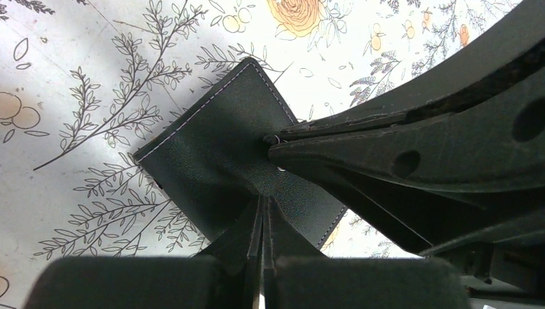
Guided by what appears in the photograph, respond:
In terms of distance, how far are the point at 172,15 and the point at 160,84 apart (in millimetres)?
34

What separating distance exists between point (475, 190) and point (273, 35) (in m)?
0.14

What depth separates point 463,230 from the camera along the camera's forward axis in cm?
8.5

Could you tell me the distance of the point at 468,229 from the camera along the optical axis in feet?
0.27

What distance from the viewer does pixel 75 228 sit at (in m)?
0.12

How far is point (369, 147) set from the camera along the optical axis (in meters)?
0.10

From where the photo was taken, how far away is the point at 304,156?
12.4 cm

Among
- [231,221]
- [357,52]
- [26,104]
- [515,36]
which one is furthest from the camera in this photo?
[357,52]

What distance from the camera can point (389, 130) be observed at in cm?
9.3

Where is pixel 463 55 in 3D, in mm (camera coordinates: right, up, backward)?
(52, 27, -83)

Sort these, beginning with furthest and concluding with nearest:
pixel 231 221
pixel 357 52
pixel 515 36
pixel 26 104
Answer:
1. pixel 357 52
2. pixel 231 221
3. pixel 26 104
4. pixel 515 36

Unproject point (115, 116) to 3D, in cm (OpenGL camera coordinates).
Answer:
(-6.8, 1.6, -12.9)

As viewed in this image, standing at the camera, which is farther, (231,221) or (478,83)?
(231,221)

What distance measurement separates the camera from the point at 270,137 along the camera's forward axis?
153 mm

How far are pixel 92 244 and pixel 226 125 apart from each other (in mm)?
78

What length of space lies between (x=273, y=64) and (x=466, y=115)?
12.3cm

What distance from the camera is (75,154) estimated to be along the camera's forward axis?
121 millimetres

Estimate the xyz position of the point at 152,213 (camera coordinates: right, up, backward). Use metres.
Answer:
(-0.055, -0.027, -0.137)

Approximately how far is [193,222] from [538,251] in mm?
126

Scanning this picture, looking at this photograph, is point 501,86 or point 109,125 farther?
point 109,125

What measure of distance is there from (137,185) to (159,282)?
0.11 meters

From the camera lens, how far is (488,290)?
0.294ft

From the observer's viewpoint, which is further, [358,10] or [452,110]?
[358,10]
